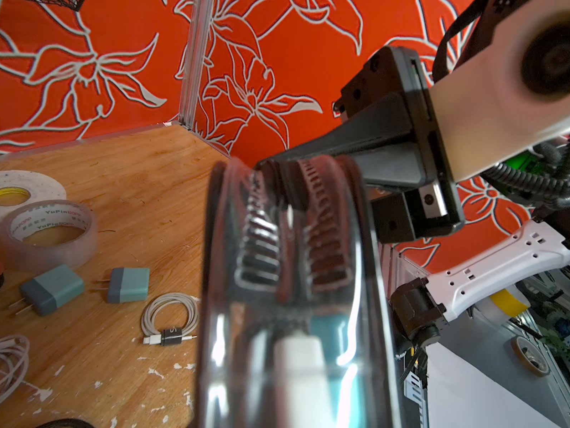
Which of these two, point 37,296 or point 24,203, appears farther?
point 24,203

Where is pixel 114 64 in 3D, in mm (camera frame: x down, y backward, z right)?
(-315, -560, -378)

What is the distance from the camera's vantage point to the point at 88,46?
50.2 cm

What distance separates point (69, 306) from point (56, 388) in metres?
0.091

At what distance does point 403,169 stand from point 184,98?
836 mm

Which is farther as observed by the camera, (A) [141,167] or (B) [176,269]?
(A) [141,167]

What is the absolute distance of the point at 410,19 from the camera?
484 millimetres

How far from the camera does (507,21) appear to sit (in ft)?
0.241

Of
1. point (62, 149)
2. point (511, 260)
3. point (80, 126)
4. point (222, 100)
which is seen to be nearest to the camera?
point (511, 260)

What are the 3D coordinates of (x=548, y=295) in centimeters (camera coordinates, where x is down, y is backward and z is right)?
(32.6, -93.6, 112.1)

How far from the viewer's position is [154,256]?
42.7 centimetres

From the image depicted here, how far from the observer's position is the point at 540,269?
0.331 meters

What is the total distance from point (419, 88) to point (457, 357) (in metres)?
0.634

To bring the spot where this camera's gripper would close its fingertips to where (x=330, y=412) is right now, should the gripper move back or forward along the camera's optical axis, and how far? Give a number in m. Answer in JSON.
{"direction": "back", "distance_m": 0.036}

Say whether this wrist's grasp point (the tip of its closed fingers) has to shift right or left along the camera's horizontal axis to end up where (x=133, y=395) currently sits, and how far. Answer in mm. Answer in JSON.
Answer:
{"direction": "left", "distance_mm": 181}

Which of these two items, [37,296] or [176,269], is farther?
[176,269]

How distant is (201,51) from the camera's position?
0.712 metres

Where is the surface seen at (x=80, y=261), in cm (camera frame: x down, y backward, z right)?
(6.3, -37.3, -29.3)

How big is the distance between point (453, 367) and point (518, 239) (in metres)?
0.309

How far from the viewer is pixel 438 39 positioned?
0.477 metres

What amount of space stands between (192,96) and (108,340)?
2.242 ft

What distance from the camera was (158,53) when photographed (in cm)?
63.2

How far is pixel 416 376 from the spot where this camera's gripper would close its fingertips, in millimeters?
497

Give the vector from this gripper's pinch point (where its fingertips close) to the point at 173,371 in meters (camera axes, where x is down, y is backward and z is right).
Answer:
(0.140, -0.228, -0.149)

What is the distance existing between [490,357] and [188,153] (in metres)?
0.913

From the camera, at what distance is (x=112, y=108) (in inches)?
24.00

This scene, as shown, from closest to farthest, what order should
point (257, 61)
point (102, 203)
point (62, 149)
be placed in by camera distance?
1. point (102, 203)
2. point (62, 149)
3. point (257, 61)
